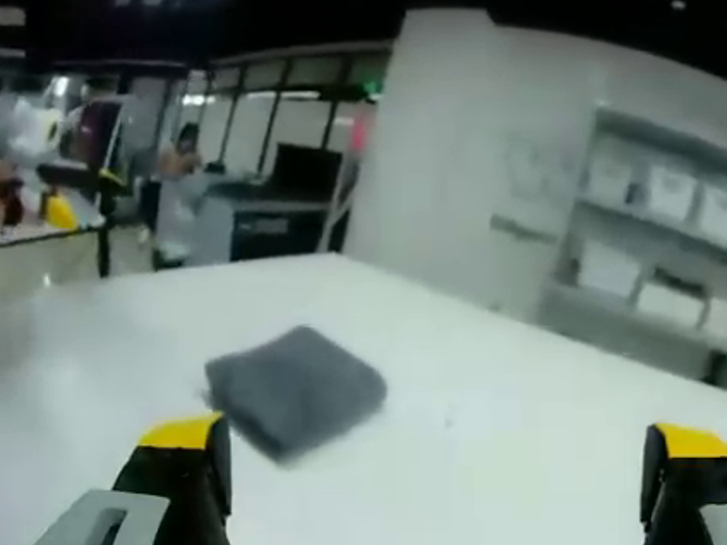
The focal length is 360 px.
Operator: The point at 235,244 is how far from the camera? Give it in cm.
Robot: approximately 238.0 cm
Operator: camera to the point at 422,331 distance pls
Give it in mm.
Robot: approximately 791 mm
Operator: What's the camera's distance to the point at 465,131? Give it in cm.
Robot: approximately 264.4 cm
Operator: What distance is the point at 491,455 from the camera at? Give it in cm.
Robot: approximately 41.9 cm
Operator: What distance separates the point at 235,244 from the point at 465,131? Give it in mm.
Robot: approximately 1929 mm
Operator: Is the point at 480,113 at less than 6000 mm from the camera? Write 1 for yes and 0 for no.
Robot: 1
